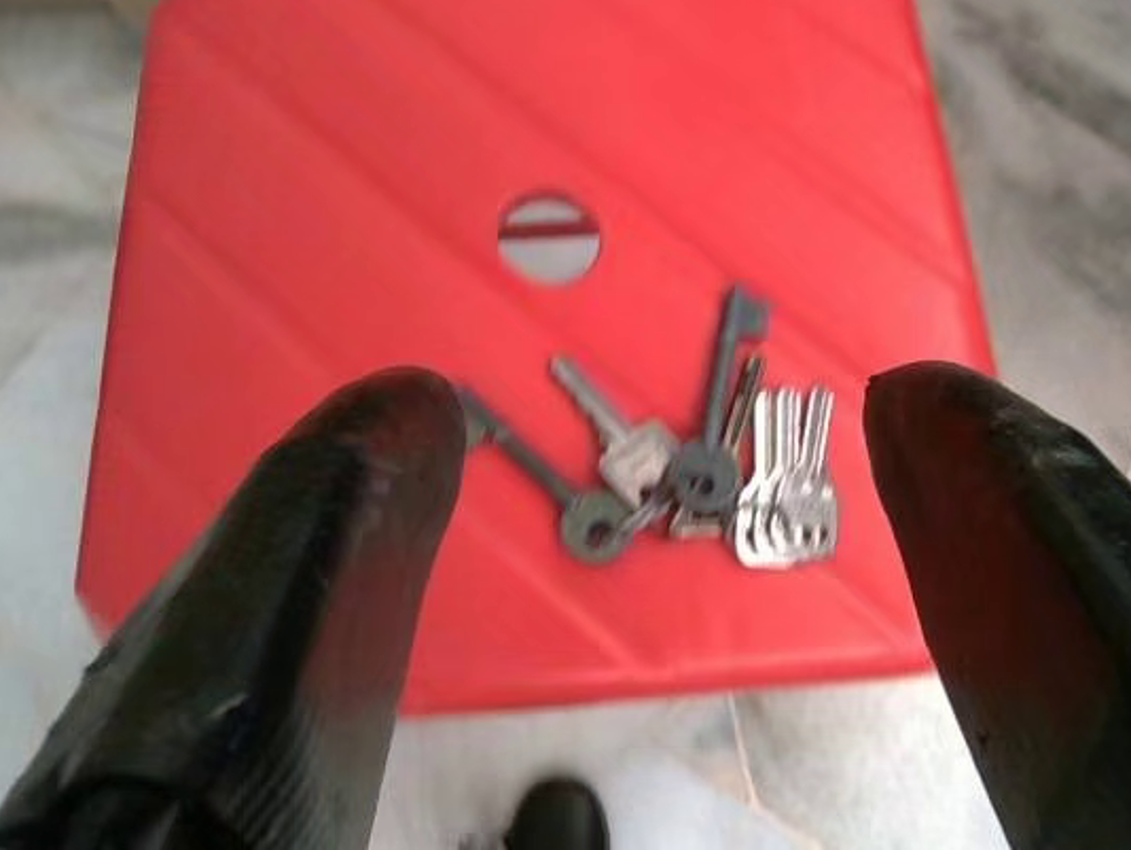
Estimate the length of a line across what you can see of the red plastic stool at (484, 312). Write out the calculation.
Actual size ~ 26.4 cm
Edge pixels: (110, 323), (980, 299)
Size in pixels = sqrt((980 - 110)**2 + (323 - 299)**2) = 870 px
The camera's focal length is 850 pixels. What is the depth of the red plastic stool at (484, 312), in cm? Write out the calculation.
Depth = focal length * actual size / size in pixels = 850 * 26.4 / 870 = 25.8 cm
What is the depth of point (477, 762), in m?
0.614
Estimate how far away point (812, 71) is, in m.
0.286
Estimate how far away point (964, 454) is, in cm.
7.9
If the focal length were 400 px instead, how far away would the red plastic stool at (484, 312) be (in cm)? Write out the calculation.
Depth = focal length * actual size / size in pixels = 400 * 26.4 / 870 = 12.1 cm
